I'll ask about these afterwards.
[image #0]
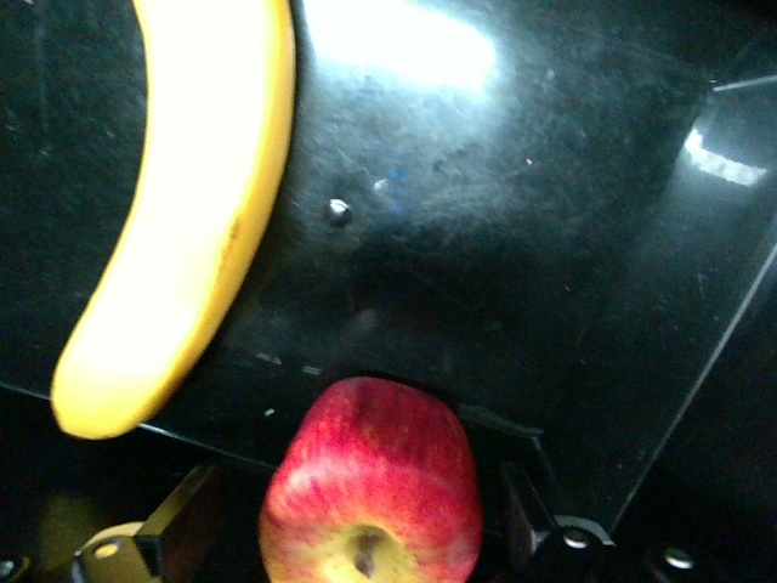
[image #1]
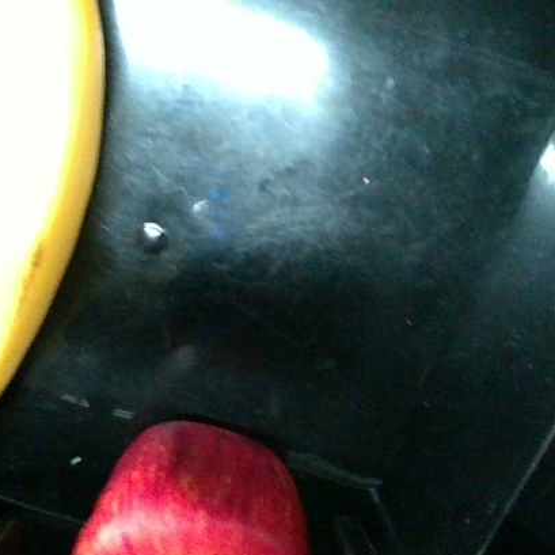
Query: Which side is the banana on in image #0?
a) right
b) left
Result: b) left
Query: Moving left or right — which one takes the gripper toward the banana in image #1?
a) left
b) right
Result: a) left
